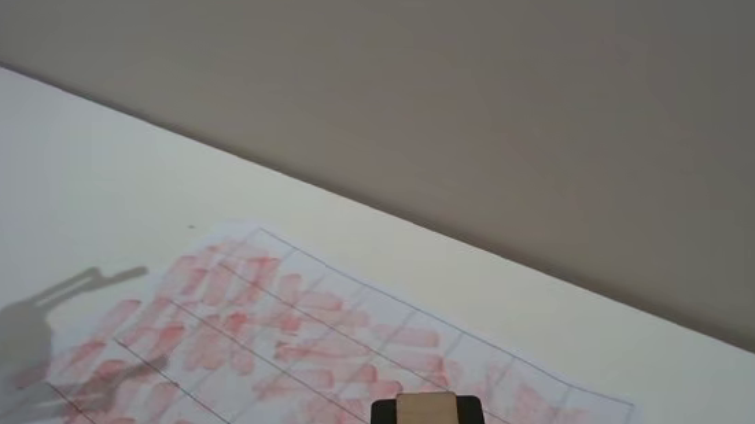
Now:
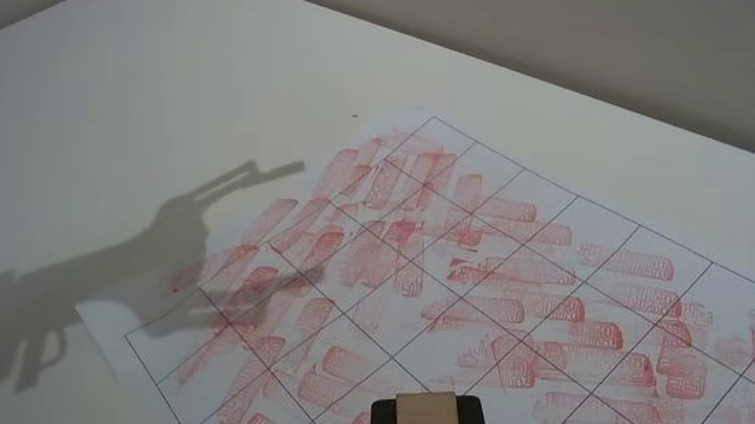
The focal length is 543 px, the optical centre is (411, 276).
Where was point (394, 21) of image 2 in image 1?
[225, 145]
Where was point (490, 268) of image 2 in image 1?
[307, 347]
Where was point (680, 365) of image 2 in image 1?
hidden
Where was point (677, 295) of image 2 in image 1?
[440, 357]
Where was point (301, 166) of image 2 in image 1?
[143, 271]
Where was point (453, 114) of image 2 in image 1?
[276, 226]
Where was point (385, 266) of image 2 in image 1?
[221, 352]
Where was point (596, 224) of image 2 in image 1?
[385, 309]
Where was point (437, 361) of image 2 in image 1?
[266, 423]
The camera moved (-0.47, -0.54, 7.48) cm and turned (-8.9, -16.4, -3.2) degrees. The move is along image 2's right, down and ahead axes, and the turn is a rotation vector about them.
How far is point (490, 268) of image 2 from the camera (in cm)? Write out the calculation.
Same point in image 1: (307, 347)
Lens distortion: small
With the camera's turn undone = (307, 347) rotated by (8.9, 16.4, 3.2) degrees = (463, 260)
Disparity in x = 463 − 490 = -27 px
Pixels from centre = 463 − 411 = 52 px
Depth = (focal length × move right − pixels from centre × move ahead) ÷ disparity = (543 × (-0.47) − 52 × 7.48) ÷ (-27) = (-255.21 − 388.96) ÷ (-27) = -644.17 ÷ (-27) = 23.9 cm
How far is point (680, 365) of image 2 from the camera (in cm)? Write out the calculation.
Same point in image 1: hidden, so can't triangulate
Depth by eye ≈ 19.0 cm
